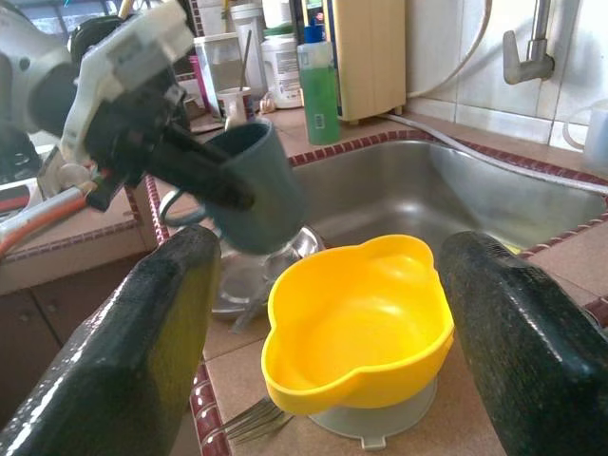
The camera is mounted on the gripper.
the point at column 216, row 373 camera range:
0.274m
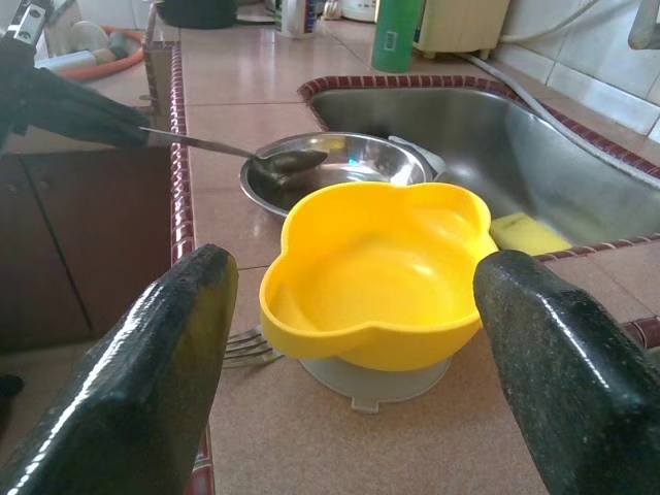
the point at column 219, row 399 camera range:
0.201m
